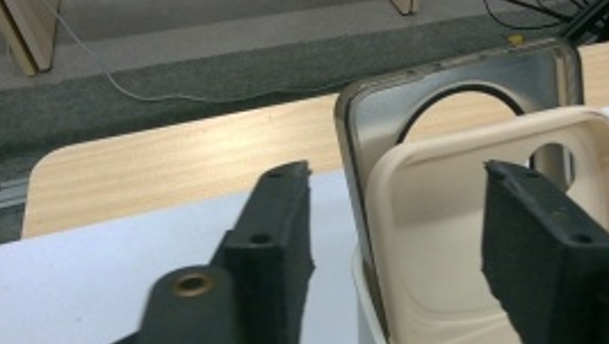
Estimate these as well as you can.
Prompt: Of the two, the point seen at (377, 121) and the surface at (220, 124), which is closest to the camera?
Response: point seen at (377, 121)

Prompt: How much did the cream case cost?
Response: The photo can't tell me that.

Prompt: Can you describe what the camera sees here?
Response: Two dark gripper jaws reach in from the bottom of the view, near a cream phone case and a clear, dark-edged one standing upright behind it. Below them is a white surface next to a light wooden tabletop. A grey floor with a thin pale cable running across it is visible in the background.

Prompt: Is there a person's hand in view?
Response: No, there isn't.

